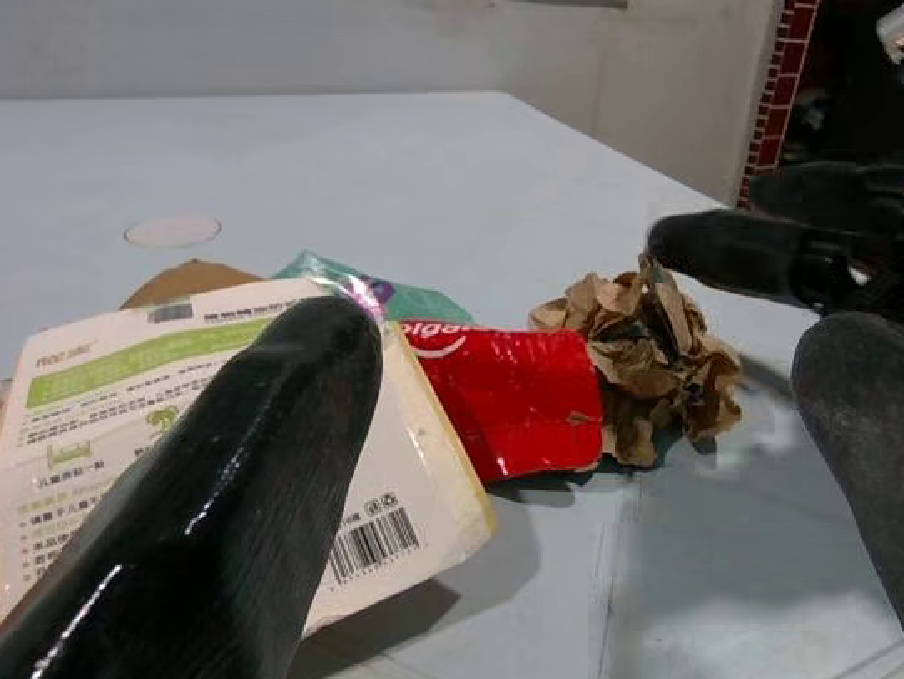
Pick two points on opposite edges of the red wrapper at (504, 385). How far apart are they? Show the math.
True size ≈ 5.2 cm
Edge pixels: (497, 330), (517, 478)
Size in the image = √((517 - 497)² + (478 - 330)²) = 149 px
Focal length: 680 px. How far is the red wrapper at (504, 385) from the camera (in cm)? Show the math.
Depth = focal length × true size / size in the image = 680 × 5.2 / 149 = 23.7 cm
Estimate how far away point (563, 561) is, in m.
0.20
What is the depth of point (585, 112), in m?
0.94
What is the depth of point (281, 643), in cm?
7.1
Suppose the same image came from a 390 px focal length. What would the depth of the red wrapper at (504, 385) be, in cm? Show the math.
Depth = focal length × true size / size in the image = 390 × 5.2 / 149 = 13.6 cm
